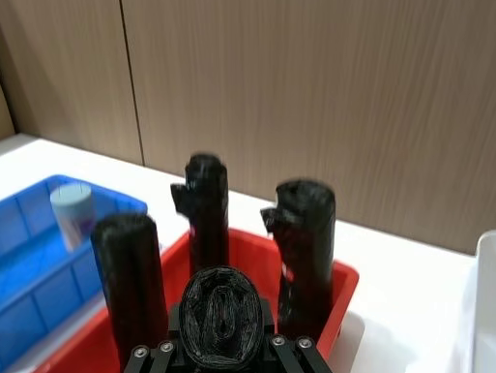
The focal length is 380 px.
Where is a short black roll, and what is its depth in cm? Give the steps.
Position in the image: (126, 242)
Edges: (105, 296), (163, 283)
Apparent size = sqrt((163 - 105)**2 + (296 - 283)**2) = 59 px
True size ~ 4.2 cm
Distance from the camera = focal length * true size / apparent size = 380 * 4.2 / 59 = 27.1 cm
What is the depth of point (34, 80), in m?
0.78
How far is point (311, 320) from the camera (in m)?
0.33
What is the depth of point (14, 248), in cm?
50.4
